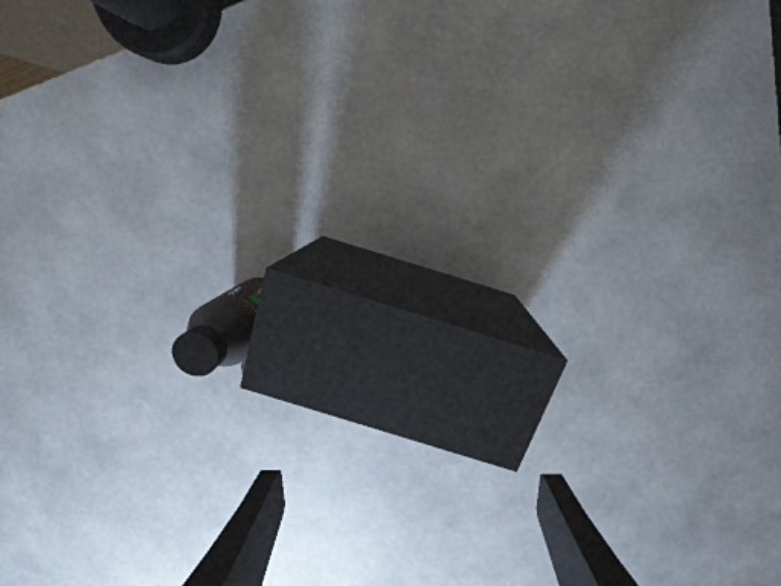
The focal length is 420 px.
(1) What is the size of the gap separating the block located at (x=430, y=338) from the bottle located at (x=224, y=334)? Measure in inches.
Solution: 0.6 inches.
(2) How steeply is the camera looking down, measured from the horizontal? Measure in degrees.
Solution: 74 deg.
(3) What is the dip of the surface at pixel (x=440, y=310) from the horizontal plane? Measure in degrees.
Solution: 90 deg.
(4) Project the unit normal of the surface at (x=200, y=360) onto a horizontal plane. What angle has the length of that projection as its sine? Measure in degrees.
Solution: 0 deg.
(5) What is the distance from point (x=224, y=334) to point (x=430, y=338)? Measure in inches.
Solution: 5.5 inches.
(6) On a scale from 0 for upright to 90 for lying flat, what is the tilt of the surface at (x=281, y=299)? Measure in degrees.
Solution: 90 deg.
